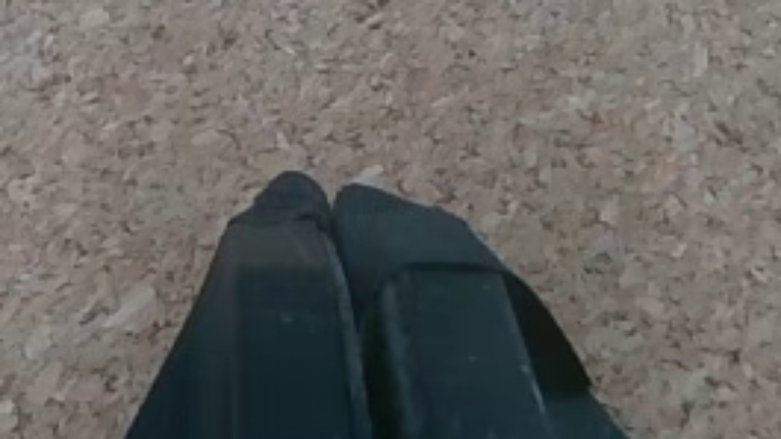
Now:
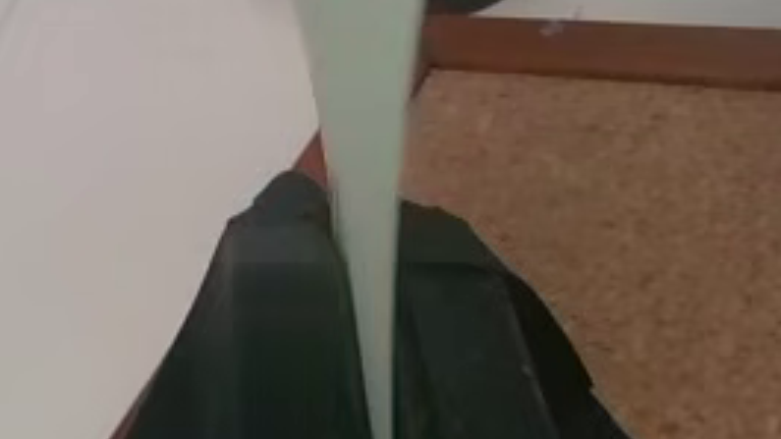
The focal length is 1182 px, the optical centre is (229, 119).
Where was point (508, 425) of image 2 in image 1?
on the gripper
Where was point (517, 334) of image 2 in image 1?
on the gripper
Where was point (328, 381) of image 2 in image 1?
on the gripper
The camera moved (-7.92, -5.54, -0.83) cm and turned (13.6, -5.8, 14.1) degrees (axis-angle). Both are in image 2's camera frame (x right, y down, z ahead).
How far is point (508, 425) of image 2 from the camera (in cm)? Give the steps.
In image 1: it moves with the camera, so can't triangulate
Estimated depth ≈ 6.4 cm
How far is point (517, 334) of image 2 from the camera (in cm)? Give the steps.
In image 1: it moves with the camera, so can't triangulate
Estimated depth ≈ 7.1 cm
